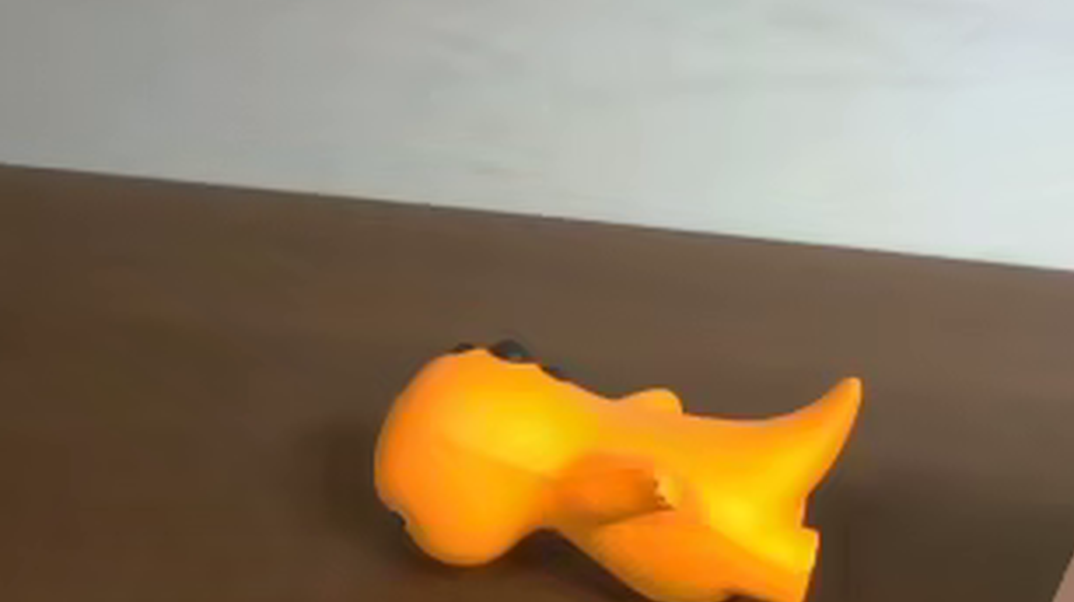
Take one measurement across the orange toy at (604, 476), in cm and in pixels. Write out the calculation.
Physical size ≈ 12.8 cm
Edges: (379, 453), (807, 497)
Apparent size = √((807 − 379)² + (497 − 453)²) = 430 px
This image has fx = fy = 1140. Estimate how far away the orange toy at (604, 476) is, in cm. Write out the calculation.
Depth = focal length × physical size / apparent size = 1140 × 12.8 / 430 = 33.9 cm
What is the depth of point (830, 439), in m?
0.34
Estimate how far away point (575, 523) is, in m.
0.34
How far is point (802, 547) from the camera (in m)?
0.34
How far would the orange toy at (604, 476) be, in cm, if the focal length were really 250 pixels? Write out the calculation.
Depth = focal length × physical size / apparent size = 250 × 12.8 / 430 = 7.4 cm
